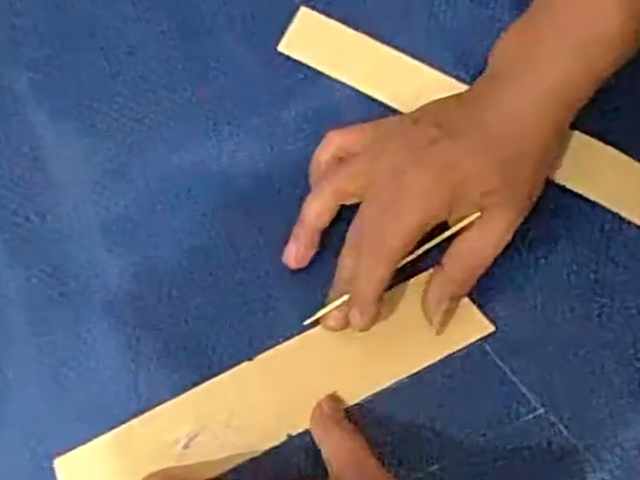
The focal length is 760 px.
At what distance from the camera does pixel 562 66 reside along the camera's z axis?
38.8 centimetres

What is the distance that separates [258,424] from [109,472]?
8.2cm

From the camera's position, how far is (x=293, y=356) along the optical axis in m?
0.408

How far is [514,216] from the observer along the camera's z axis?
397 mm

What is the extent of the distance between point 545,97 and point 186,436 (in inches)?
9.99

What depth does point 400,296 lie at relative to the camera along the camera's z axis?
416 millimetres

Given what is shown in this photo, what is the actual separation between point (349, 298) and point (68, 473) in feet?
0.569

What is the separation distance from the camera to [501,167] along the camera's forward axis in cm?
38.9

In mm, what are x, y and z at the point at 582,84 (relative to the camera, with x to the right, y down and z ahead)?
(131, -78, 390)

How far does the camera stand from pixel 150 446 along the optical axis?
394 millimetres

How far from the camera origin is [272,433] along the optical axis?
398 mm

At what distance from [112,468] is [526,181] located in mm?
261

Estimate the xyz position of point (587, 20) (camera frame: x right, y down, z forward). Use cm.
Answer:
(12.9, -10.6, 38.0)

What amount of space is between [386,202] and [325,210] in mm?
35

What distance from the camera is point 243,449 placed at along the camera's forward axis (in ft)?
1.294

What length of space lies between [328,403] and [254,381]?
1.67 inches

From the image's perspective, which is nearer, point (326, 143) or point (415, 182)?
point (415, 182)

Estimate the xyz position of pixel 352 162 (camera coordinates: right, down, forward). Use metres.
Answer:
(0.018, -0.042, 0.410)

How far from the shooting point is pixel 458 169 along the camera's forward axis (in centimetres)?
37.8
